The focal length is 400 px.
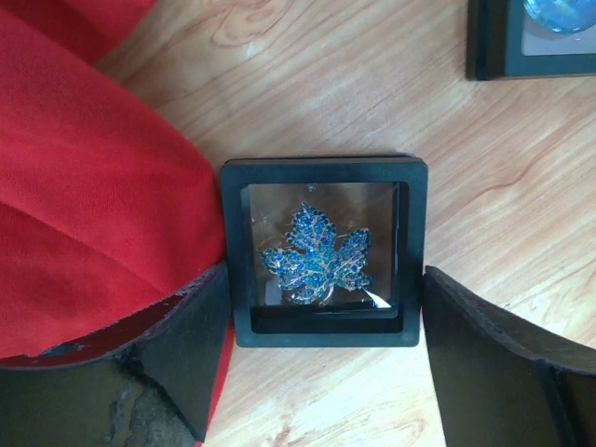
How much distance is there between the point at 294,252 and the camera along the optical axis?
0.15 metres

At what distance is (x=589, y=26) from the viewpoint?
0.441 ft

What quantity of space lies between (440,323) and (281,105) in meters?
0.09

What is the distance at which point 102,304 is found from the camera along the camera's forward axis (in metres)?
0.15

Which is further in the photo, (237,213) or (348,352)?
(348,352)

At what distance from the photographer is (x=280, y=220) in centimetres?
14.8

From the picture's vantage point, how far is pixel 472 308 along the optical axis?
0.10 meters

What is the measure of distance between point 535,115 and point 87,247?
7.01 inches

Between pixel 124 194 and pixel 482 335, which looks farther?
pixel 124 194

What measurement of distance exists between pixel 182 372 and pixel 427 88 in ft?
0.42

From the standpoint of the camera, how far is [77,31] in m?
0.12

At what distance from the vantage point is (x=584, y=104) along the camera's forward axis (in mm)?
159

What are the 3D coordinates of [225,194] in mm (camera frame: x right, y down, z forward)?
(-24, -10, 137)

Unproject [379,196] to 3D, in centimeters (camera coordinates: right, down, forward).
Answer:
(3.0, -1.0, 14.7)

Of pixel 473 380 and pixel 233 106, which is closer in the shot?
pixel 473 380

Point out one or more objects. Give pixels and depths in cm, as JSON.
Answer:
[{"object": "brooch", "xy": [319, 253], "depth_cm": 14.7}, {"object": "red garment", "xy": [40, 186], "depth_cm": 13.1}, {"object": "square black display case", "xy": [327, 328], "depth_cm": 15.0}]

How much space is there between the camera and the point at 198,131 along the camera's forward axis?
0.15 meters

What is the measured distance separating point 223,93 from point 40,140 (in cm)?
5.9
